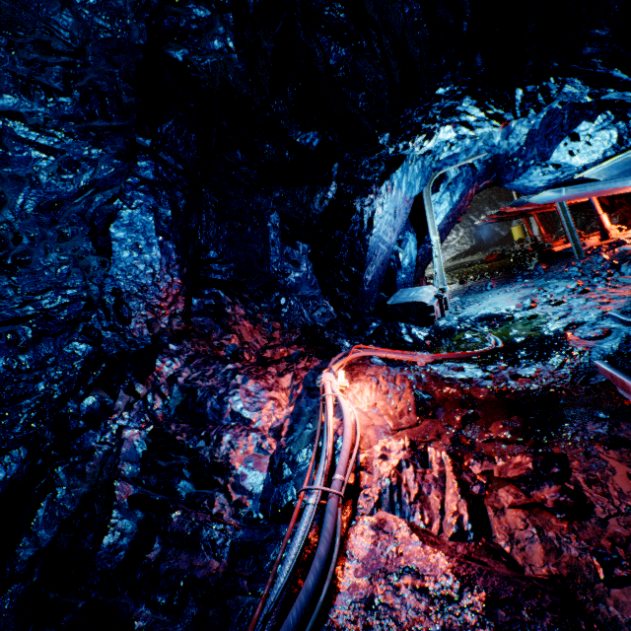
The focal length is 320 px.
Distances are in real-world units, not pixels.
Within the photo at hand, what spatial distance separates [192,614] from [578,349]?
16.1 ft

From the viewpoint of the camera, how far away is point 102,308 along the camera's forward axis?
3.28 m

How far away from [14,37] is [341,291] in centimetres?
636

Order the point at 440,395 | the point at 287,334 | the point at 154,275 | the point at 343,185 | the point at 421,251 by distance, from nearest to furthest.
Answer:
the point at 154,275 < the point at 440,395 < the point at 287,334 < the point at 343,185 < the point at 421,251

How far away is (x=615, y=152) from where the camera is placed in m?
5.18

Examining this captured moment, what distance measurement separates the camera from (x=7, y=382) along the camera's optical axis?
2.38 metres

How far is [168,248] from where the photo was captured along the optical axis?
12.0 ft

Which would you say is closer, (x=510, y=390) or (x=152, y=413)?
(x=152, y=413)

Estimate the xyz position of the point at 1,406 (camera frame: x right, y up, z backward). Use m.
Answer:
(-2.33, -0.68, -2.35)

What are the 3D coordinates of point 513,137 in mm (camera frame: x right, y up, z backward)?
(4570, 4114, -7293)

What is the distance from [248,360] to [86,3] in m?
3.58

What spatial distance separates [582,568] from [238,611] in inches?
71.7

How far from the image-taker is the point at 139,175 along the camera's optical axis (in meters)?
3.29

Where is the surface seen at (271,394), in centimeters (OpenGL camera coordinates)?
(-50, -90, -359)

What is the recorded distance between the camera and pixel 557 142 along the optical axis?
19.7 feet

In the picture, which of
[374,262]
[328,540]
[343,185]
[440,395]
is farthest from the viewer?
[374,262]

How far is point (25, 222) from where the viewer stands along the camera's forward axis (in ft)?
7.52

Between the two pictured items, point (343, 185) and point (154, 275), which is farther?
point (343, 185)

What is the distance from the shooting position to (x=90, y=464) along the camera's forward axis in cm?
256

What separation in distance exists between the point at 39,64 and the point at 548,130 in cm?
793

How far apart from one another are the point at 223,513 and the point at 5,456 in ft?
5.46

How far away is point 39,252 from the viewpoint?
2.47 metres

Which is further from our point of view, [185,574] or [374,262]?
[374,262]
